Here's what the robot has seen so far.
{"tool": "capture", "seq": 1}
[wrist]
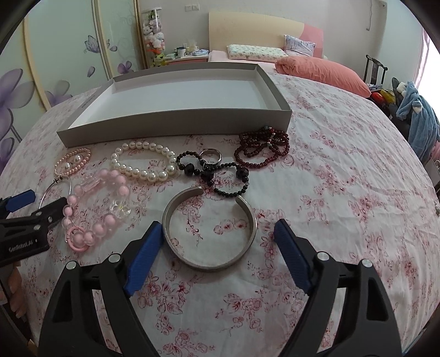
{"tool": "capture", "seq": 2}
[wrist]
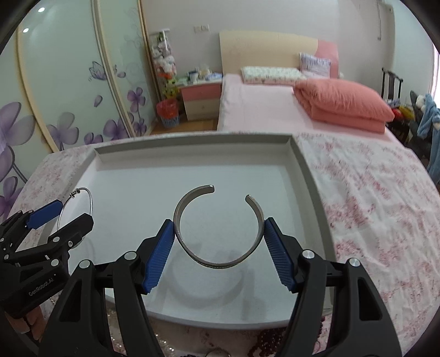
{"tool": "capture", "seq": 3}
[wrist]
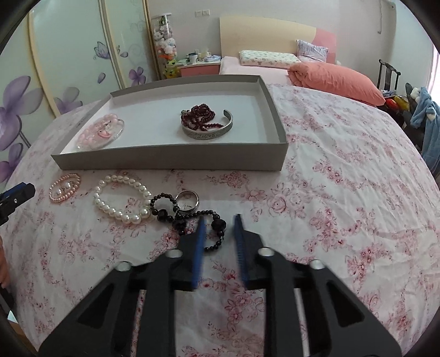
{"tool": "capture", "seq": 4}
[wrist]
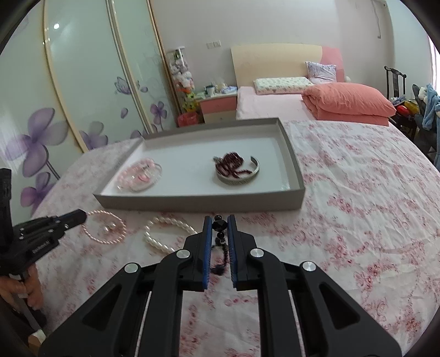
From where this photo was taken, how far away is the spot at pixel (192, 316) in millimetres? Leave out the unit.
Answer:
119
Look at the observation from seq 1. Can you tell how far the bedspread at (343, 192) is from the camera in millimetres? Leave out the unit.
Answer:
139
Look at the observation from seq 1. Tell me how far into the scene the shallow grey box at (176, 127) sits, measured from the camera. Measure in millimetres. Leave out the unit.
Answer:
176
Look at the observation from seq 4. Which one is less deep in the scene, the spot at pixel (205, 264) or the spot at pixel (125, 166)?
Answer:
spot at pixel (205, 264)
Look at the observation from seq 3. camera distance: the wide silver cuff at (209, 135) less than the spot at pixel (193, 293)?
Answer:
no
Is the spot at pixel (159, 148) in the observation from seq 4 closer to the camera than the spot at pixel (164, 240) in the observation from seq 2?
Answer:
no
